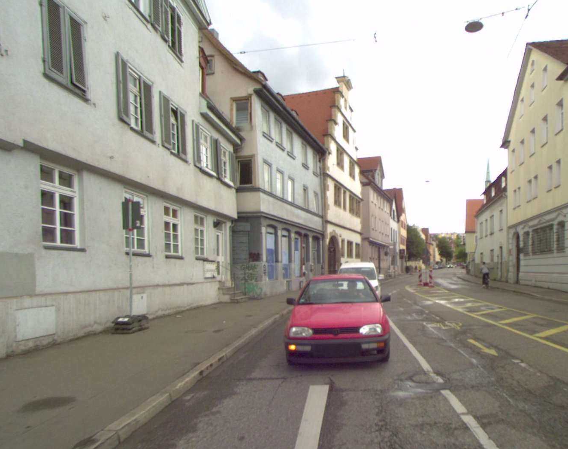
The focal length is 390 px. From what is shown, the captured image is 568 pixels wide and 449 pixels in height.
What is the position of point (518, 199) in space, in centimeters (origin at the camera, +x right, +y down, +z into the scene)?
(1690, -193, 2601)

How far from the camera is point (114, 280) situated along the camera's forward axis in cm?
1005

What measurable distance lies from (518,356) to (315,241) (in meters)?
20.8

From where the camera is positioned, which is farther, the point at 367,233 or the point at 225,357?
the point at 367,233

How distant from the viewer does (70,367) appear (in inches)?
267

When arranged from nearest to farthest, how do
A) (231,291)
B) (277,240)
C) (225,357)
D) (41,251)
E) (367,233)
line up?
(225,357), (41,251), (231,291), (277,240), (367,233)

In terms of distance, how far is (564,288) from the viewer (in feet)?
57.6

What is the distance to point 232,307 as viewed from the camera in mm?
15364

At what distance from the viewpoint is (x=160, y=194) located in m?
12.0

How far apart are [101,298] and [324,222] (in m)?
19.6

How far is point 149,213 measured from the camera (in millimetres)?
11848

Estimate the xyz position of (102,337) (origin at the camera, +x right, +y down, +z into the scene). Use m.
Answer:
(-3.87, 2.54, 9.27)

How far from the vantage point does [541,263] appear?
835 inches

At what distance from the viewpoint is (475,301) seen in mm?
15122

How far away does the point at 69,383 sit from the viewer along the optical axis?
588 centimetres

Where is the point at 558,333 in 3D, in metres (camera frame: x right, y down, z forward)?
(6.11, 2.37, 7.50)

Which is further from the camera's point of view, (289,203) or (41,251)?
(289,203)

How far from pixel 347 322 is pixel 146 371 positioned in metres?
3.23

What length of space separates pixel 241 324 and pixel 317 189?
1718 cm

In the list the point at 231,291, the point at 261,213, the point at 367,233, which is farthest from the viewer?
the point at 367,233

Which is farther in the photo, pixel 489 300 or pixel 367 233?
pixel 367 233

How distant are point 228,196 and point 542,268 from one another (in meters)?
18.4

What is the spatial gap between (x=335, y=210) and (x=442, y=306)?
54.6ft
